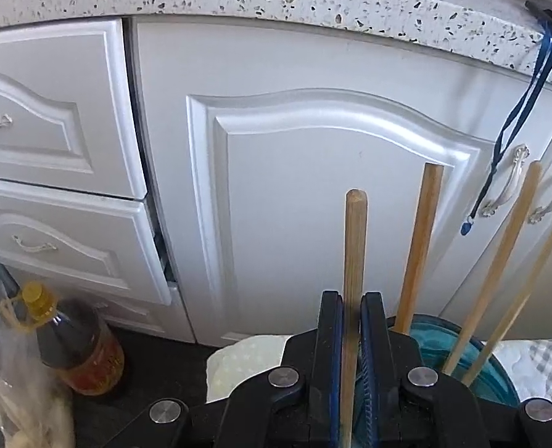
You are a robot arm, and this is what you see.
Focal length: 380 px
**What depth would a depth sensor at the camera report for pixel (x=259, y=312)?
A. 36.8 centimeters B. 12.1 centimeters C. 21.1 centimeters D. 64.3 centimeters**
D.

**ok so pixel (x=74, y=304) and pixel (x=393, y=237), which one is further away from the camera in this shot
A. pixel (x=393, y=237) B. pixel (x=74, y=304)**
B.

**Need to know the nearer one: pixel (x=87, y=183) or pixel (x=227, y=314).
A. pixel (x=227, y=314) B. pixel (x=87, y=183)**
B.

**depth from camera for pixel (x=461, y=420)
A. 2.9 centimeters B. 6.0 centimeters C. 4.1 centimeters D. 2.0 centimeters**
B.

